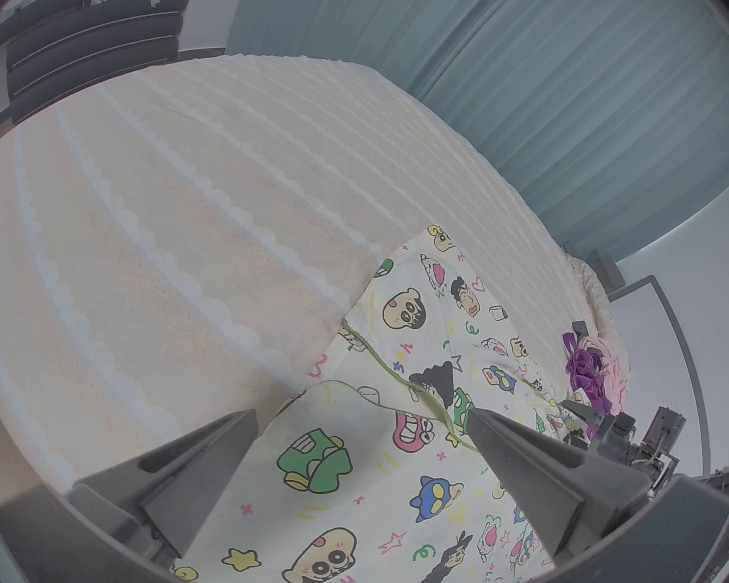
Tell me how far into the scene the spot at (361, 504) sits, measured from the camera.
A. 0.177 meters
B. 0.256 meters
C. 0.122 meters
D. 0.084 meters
C. 0.122 meters
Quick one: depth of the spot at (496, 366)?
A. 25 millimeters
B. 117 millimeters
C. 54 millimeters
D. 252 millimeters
D. 252 millimeters
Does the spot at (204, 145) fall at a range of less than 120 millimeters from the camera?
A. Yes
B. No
B. No
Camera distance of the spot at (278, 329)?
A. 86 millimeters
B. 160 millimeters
B. 160 millimeters
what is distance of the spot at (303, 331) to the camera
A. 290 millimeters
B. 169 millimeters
B. 169 millimeters
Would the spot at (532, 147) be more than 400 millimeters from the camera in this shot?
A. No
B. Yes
B. Yes
